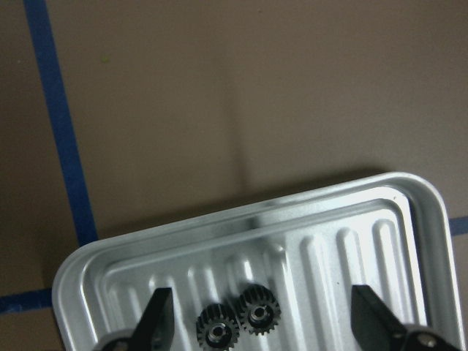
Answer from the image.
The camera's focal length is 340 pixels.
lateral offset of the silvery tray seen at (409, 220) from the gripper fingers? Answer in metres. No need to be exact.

0.08 to the right

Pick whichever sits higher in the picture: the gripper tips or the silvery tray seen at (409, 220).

the silvery tray seen at (409, 220)

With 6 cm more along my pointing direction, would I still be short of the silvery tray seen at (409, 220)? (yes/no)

no

